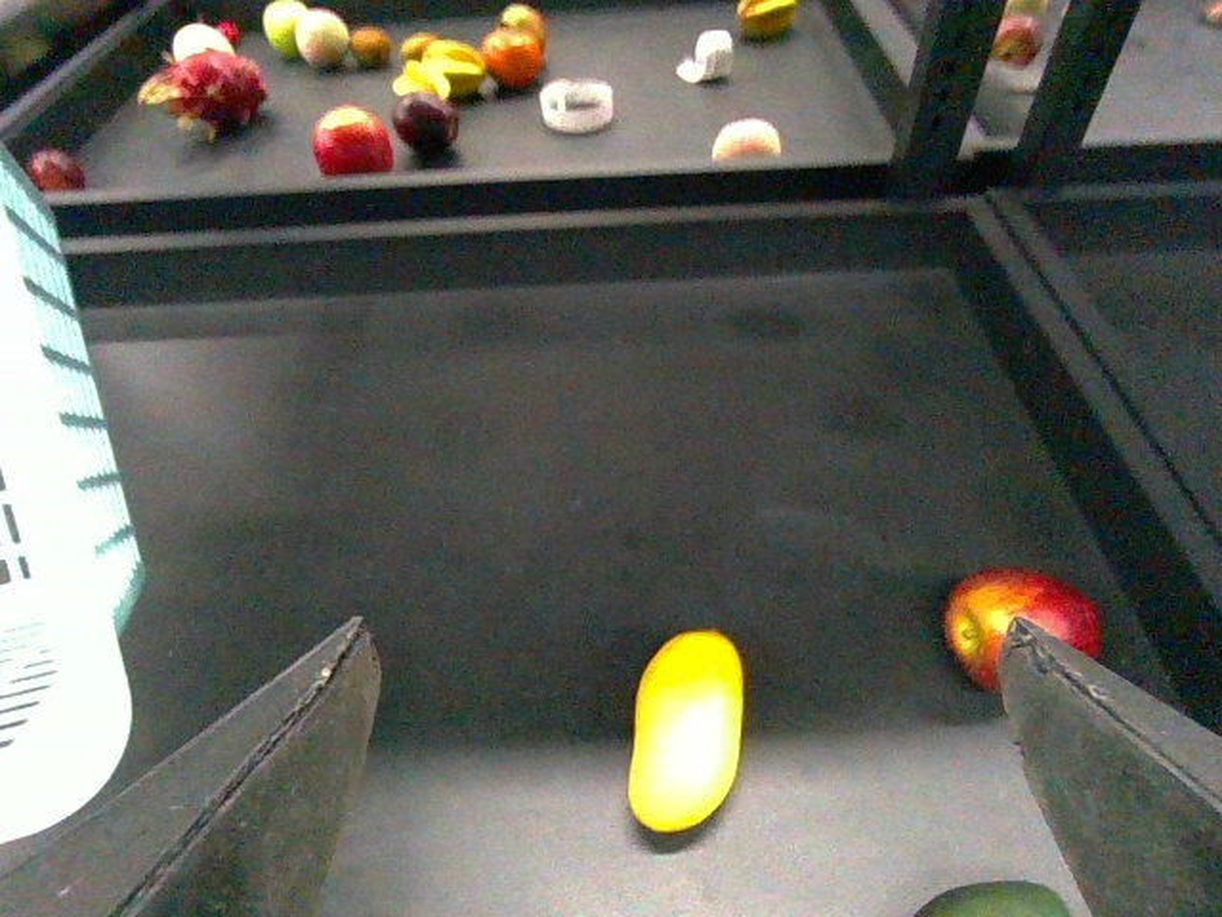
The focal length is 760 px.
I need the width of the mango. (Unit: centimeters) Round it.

6 cm, roughly.

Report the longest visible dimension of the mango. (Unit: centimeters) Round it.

I make the mango about 11 cm.

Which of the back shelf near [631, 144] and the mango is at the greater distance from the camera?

Farther: the back shelf

